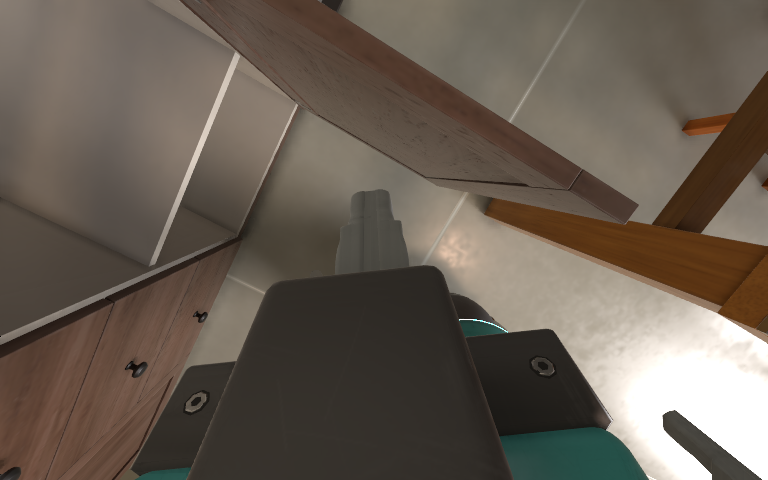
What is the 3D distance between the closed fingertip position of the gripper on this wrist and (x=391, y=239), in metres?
0.06

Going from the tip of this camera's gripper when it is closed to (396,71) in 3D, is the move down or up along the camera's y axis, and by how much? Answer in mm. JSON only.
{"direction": "up", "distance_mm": 92}

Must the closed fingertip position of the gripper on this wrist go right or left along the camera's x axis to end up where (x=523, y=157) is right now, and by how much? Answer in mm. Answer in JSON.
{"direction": "right", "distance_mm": 107}

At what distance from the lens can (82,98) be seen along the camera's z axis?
1.651 ft

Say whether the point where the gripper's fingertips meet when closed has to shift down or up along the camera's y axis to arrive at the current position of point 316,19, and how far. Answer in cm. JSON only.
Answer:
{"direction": "up", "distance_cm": 12.1}

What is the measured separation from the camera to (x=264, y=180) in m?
0.94

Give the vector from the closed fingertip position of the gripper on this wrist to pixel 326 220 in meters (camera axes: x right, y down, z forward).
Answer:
(-0.189, -0.046, 0.830)

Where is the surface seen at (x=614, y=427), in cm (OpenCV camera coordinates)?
(96.3, 78.3, 122.1)

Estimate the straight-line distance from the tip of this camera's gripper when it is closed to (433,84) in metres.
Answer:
0.10

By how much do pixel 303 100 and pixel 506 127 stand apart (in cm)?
56.3

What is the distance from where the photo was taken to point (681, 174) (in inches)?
39.10

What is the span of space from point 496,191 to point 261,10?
32.1 centimetres

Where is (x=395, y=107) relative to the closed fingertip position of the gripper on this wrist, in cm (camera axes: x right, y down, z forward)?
(1.8, -10.3, 10.6)

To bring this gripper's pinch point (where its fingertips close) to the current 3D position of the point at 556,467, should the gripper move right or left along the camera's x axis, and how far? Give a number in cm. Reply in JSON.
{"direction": "right", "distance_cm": 3.2}

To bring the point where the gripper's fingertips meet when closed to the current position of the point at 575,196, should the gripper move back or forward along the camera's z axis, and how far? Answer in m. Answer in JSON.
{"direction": "forward", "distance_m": 0.054}

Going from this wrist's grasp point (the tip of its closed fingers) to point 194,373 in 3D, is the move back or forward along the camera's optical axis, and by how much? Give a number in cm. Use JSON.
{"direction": "back", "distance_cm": 10.5}

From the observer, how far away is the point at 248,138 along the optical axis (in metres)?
0.85

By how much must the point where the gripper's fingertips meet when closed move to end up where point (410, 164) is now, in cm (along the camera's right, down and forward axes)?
(7.4, -17.1, 57.3)

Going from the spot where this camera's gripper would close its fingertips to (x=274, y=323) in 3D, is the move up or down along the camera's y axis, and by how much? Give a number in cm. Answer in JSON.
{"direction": "down", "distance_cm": 3.3}

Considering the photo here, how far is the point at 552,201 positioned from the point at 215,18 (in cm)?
39.8
